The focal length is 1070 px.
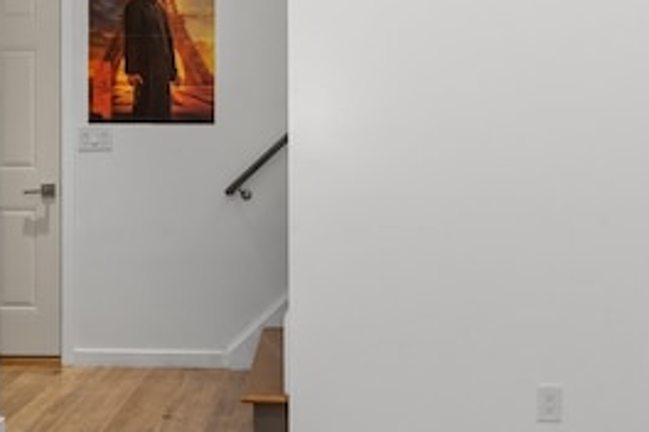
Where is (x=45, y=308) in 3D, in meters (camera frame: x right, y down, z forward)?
(-1.43, 0.47, 5.39)

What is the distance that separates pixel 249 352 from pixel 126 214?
934mm

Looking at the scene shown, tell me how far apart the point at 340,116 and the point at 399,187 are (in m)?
0.31

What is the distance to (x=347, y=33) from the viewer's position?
11.8 feet

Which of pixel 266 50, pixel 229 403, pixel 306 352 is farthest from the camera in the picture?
pixel 266 50

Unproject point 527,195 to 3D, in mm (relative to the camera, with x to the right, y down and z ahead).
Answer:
(680, -68, 3625)

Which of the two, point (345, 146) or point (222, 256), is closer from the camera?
point (345, 146)

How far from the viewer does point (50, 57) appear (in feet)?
17.7

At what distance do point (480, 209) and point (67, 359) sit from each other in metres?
2.64

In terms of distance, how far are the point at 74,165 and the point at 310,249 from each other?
85.6 inches

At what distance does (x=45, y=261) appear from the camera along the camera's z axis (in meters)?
5.42

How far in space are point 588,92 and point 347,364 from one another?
1.22 meters

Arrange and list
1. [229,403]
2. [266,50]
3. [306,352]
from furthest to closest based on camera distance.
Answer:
[266,50], [229,403], [306,352]

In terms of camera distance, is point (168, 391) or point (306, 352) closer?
point (306, 352)

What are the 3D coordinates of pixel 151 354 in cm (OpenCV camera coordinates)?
(-88, 70, 535)

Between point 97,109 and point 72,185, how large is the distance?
0.40 meters

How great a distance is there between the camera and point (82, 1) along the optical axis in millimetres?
5350

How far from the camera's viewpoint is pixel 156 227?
5.37 metres

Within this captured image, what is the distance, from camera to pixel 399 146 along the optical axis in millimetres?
3616

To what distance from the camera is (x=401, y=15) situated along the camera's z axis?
3.61m

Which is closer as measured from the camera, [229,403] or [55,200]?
[229,403]

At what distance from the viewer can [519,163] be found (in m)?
3.62

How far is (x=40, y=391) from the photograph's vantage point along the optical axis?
4.73 meters
